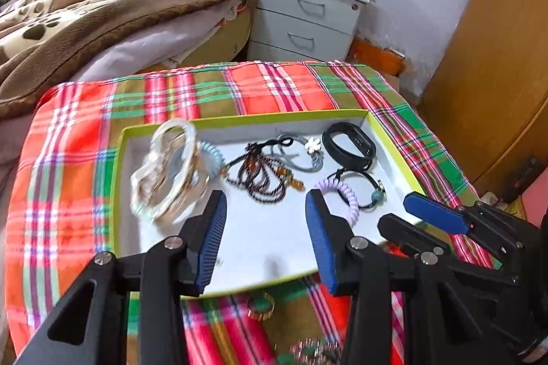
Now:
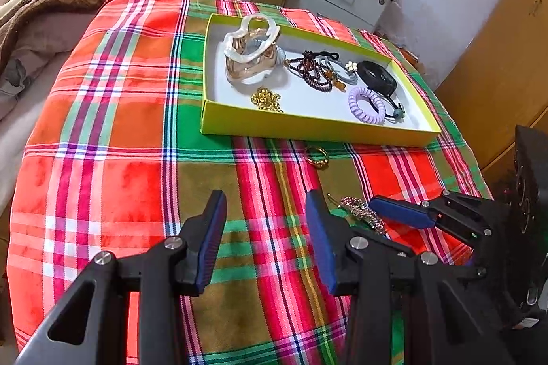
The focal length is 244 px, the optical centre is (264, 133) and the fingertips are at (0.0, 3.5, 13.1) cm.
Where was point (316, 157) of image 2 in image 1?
[260, 307]
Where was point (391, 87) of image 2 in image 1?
[368, 159]
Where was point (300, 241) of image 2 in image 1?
out of view
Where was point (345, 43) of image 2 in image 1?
[304, 107]
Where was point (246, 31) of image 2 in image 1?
[157, 160]
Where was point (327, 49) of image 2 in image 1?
[278, 131]
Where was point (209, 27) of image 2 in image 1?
[127, 143]
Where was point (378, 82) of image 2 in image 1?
[349, 158]
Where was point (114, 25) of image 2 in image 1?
[40, 152]
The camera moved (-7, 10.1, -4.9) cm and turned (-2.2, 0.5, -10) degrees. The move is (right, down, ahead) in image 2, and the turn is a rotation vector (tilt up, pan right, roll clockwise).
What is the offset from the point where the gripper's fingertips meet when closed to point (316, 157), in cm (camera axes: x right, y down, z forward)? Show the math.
Same point in image 1: (260, 307)
Lens distortion: too large to triangulate
Estimated depth ~ 20.3 cm
Right of the camera = (x - centre x) * depth / focal length = (316 - 264) * 20.3 / 244 = 4.3 cm
Down from the camera = (y - centre y) * depth / focal length = (157 - 133) * 20.3 / 244 = 2.0 cm
Offset = (right, down, depth) - fingertips = (4.3, 2.0, 20.3) - (0.0, 3.5, 13.1) = (4.3, -1.5, 7.2) cm
Would closing now pinch that exact spot? no
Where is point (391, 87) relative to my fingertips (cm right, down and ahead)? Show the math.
Same point in image 1: (368, 159)
Lens distortion: too large to triangulate
Estimated depth ~ 29.8 cm
Right of the camera ~ 17.4 cm
Down from the camera ~ -6.3 cm
Offset = (right, down, depth) - fingertips = (17.4, -6.3, 29.8) - (0.0, 3.5, 13.1) = (17.4, -9.8, 16.7) cm
Would closing now pinch that exact spot? no
